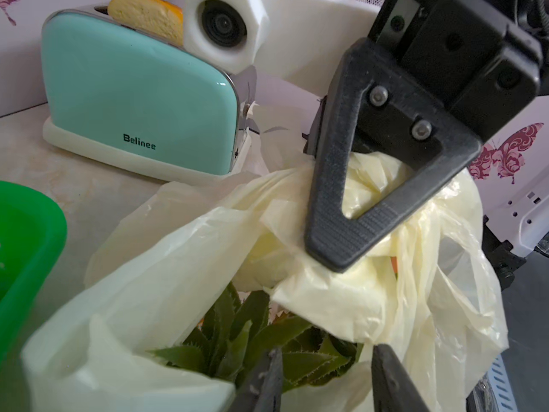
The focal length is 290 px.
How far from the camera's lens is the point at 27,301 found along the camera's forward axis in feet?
0.794

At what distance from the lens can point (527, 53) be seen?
0.089 m

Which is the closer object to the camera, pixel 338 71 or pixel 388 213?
pixel 388 213

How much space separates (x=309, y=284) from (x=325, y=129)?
0.052 metres

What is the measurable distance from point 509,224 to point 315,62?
364 mm

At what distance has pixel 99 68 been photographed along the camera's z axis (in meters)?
0.405

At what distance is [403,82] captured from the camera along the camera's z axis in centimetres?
10.4

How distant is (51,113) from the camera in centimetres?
45.8

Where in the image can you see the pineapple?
(249, 333)

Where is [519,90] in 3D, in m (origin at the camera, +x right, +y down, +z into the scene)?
(0.087, -0.038, 0.087)

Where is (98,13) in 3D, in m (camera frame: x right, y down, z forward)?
(-0.213, -0.223, 0.394)

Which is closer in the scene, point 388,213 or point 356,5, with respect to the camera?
point 388,213

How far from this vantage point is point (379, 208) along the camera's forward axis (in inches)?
3.55

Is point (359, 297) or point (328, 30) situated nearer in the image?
point (359, 297)

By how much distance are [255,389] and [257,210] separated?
0.052 meters

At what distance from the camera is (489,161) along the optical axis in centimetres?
60.2

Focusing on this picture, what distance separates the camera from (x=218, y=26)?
13.0 centimetres

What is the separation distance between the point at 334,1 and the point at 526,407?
1.723 ft
